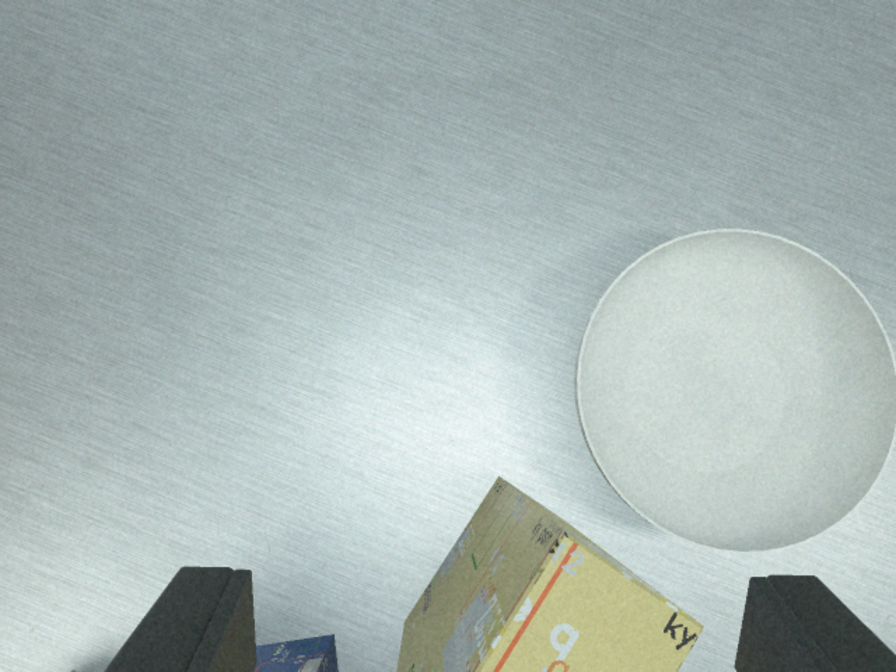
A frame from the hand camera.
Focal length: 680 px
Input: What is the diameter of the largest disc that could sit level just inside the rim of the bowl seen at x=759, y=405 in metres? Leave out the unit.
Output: 0.13
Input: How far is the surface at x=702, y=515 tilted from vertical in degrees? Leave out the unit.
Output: 47
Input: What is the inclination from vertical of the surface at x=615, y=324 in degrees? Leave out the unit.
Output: 53
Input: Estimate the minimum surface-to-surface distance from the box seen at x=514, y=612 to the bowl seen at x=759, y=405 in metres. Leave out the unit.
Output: 0.02
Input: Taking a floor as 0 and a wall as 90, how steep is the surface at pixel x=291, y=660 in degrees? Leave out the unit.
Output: 90
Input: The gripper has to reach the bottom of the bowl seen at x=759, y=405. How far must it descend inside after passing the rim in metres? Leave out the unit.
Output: 0.04
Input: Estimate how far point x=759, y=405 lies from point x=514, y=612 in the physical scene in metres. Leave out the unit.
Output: 0.22
